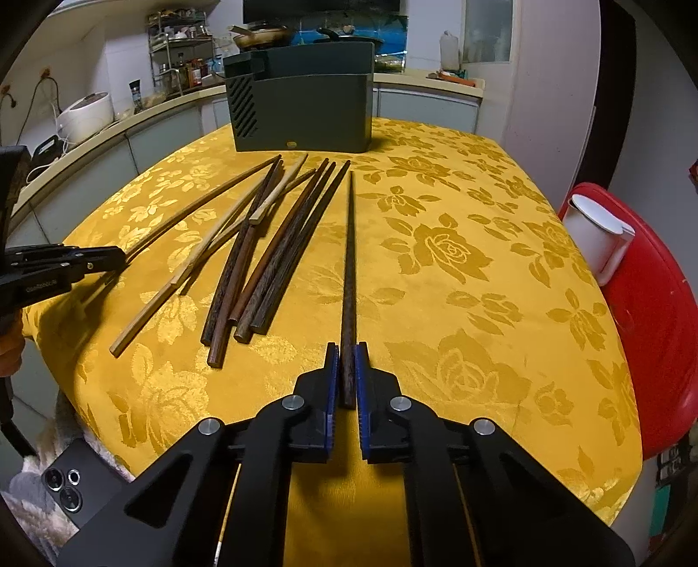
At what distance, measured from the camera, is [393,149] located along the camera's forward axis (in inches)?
13.93

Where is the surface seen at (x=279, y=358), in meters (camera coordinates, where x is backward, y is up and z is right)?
(-0.130, -0.036, -0.034)

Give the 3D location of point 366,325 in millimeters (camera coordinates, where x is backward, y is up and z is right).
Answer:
(-144, -21, 11)

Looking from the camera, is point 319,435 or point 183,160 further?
point 183,160

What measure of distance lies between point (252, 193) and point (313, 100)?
16.4 centimetres

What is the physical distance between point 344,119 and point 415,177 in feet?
0.415

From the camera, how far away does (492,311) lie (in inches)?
5.92

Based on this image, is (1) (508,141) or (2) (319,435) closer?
(2) (319,435)

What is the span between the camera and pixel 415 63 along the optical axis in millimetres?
1050

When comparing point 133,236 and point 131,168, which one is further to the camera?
point 131,168

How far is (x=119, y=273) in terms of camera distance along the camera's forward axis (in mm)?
173

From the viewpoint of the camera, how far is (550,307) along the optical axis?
0.151 metres

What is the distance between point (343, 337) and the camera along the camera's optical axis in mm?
136

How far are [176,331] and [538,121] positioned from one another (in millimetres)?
931

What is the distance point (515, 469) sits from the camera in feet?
0.160

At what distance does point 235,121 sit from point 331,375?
401 mm

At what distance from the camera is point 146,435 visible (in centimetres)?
9.2
